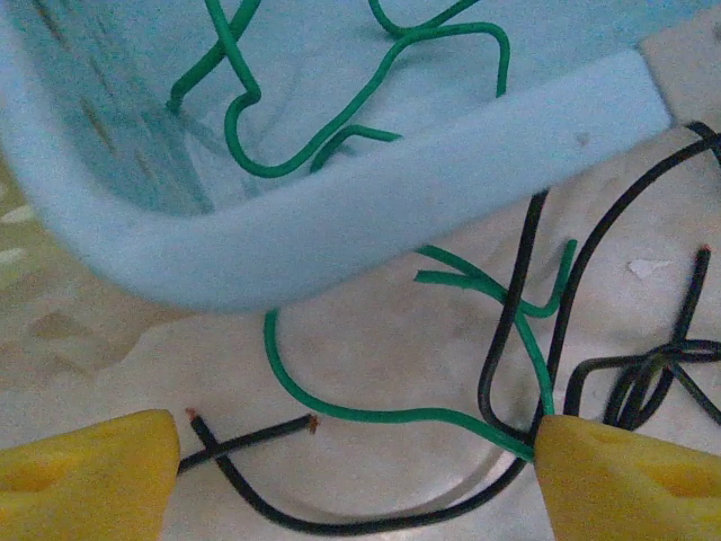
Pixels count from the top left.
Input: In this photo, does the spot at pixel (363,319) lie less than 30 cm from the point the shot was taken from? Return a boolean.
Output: true
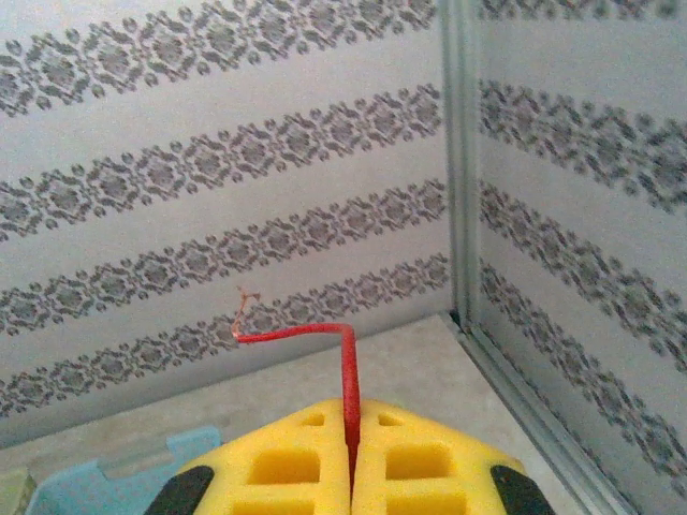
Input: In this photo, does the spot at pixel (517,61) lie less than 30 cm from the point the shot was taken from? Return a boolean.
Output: false
